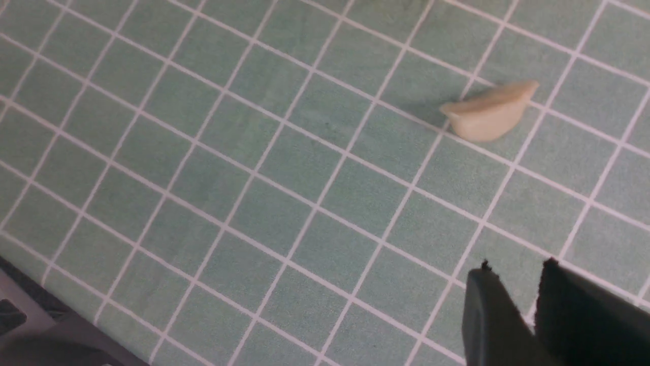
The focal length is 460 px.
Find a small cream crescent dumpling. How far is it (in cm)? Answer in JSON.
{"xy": [486, 116], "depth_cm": 26.8}
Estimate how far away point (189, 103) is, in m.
0.33
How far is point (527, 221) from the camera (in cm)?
28.0
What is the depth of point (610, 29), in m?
0.29
